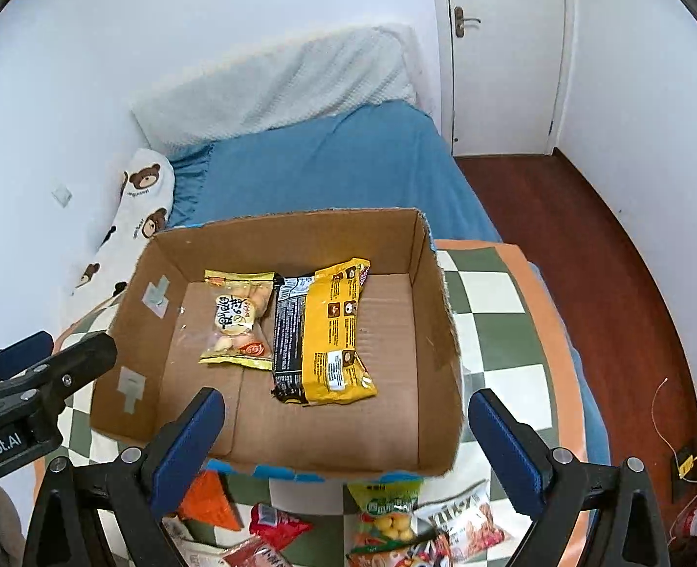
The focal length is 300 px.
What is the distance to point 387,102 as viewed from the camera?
4.245 ft

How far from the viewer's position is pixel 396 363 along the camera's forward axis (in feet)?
1.004

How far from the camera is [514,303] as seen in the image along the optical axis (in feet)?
1.099

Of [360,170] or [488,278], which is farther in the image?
[360,170]

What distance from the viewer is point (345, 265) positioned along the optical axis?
1.132ft

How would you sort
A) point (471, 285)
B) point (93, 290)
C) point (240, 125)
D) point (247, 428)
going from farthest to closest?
point (240, 125)
point (93, 290)
point (471, 285)
point (247, 428)

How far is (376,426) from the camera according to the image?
271 millimetres

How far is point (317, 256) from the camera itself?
0.343 metres

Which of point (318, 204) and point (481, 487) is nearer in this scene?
point (481, 487)

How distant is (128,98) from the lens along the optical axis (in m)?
1.046

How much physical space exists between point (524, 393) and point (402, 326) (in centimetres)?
15.6

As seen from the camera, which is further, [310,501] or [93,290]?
[93,290]

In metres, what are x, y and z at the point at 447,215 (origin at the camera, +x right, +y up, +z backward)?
(0.281, 0.197, -0.816)

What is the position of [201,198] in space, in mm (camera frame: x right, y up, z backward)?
(-602, 357, -1112)

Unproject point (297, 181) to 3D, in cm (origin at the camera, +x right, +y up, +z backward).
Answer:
(-18.5, 37.5, -105.2)

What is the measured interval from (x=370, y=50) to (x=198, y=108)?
0.881 metres

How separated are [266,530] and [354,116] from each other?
1470 millimetres

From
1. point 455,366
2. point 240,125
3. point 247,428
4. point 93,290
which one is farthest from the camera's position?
point 240,125

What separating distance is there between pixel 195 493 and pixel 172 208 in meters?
1.207

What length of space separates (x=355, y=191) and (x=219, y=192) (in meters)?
0.567

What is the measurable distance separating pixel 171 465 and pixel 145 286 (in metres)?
0.315

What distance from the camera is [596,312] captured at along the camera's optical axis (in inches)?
40.11

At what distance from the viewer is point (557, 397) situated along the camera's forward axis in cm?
25.1
